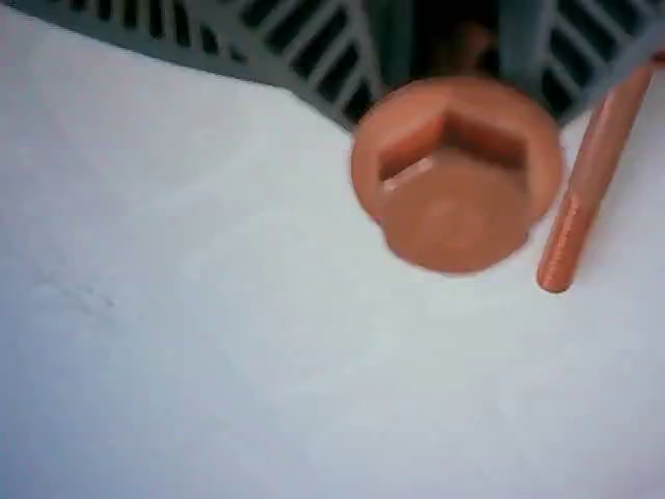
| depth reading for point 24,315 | 20 cm |
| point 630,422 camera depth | 25 cm |
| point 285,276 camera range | 23 cm |
